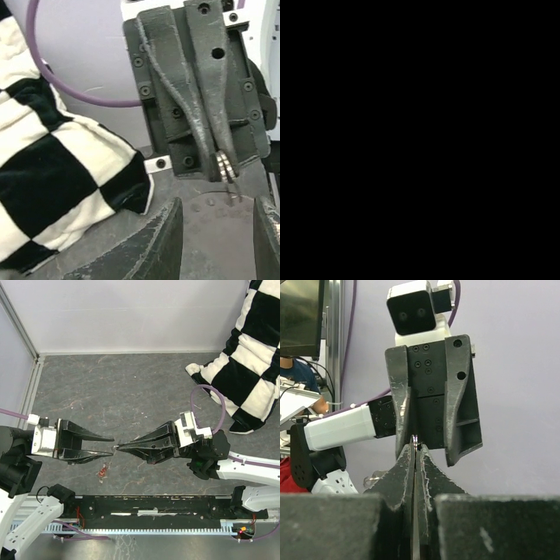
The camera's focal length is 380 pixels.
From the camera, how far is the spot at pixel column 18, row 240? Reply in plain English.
Looks like 29.1 inches.
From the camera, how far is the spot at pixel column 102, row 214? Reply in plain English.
Looks like 31.2 inches.
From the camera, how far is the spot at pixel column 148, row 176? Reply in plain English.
Looks like 31.8 inches.
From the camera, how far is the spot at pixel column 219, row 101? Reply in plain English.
Looks like 6.9 inches.
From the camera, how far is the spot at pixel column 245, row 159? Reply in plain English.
Looks like 8.3 inches.
